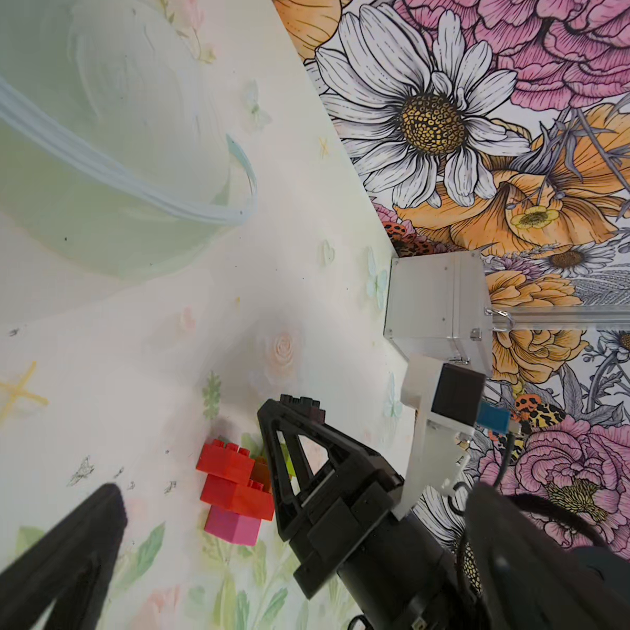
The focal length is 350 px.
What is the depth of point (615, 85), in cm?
40.1
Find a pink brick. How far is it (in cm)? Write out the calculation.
Pixel: (237, 528)
Edges: (207, 519), (258, 534)
Size in pixels = √((258 − 207)² + (534 − 519)²) = 53 px
Real size ≈ 4.4 cm
Distance from the camera = focal length × real size ÷ size in pixels = 350 × 4.4 ÷ 53 = 29.1 cm
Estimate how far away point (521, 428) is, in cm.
78.7
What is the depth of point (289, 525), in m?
0.21
